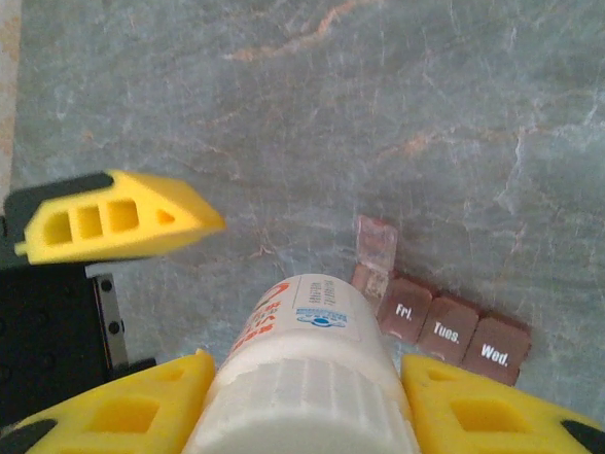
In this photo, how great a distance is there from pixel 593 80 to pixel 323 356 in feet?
0.755

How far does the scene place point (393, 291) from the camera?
0.263 m

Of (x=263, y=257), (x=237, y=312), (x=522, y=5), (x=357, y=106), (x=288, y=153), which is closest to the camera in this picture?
(x=522, y=5)

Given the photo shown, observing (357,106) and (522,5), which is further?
(357,106)

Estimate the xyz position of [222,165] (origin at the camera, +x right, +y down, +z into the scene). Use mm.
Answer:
(-71, -55, 356)

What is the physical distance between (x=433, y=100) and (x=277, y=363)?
231 mm

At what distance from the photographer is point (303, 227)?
0.319 metres

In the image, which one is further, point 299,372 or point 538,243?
point 538,243

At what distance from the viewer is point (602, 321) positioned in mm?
222

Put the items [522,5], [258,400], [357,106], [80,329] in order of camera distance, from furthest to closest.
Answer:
[357,106] → [522,5] → [80,329] → [258,400]

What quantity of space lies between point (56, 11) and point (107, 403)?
0.550 metres

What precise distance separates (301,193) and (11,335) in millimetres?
213

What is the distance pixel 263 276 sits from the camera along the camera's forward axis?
344mm

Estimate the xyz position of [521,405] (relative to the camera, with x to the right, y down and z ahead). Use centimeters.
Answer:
(3.8, 3.1, 6.8)

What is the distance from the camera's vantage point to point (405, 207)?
0.899 feet

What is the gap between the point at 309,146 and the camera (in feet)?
1.014

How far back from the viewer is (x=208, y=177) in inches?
14.43

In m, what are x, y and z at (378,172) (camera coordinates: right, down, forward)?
(0.053, -0.038, 0.282)

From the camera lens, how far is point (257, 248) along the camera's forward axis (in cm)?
34.5

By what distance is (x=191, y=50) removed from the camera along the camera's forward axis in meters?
0.362

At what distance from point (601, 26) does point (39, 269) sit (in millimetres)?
291

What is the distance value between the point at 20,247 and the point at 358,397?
125mm
